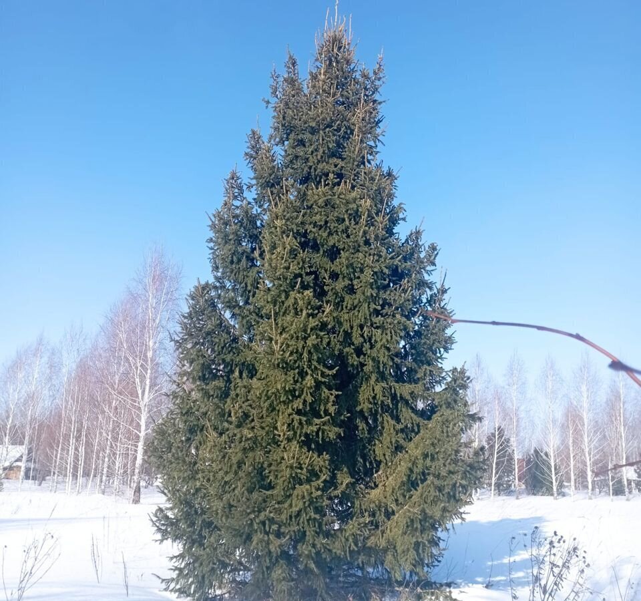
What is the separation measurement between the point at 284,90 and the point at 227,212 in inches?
83.7

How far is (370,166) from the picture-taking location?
6.71 m

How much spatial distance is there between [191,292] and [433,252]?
3.08m

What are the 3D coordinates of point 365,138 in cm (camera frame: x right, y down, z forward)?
(61, -219, 694)

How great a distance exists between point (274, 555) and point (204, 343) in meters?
2.46

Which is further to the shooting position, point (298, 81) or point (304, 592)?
point (298, 81)

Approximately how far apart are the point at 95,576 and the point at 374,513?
353 cm

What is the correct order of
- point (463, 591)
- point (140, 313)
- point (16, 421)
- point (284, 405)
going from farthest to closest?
point (16, 421), point (140, 313), point (463, 591), point (284, 405)

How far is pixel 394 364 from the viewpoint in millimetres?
6145

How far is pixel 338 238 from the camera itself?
6.23 meters

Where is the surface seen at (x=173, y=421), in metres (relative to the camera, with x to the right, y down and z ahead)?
(-1.77, 1.47, 6.21)

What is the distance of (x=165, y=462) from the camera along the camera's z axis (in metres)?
6.07

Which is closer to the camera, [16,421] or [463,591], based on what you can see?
[463,591]

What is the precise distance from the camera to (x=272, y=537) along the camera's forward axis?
5105 millimetres

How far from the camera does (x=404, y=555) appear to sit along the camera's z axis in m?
5.43

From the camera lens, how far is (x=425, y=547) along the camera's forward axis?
553cm

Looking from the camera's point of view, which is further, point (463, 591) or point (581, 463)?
point (581, 463)

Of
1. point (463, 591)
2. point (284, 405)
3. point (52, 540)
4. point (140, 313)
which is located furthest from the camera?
point (140, 313)

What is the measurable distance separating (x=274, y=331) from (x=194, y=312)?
1.37 metres

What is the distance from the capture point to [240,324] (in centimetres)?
628

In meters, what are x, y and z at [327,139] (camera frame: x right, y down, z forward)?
(0.09, -2.11, 6.75)

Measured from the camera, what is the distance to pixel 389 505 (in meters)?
5.57

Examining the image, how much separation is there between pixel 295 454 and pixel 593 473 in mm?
4189
